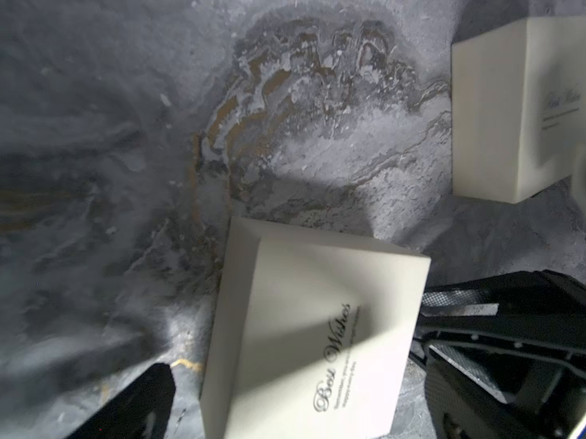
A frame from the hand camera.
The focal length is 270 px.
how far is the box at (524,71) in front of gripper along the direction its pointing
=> 7.7 centimeters.
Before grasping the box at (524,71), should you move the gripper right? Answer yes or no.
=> Yes.
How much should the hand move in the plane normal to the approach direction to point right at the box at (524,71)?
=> 10.2 centimeters right, 9.2 centimeters up.
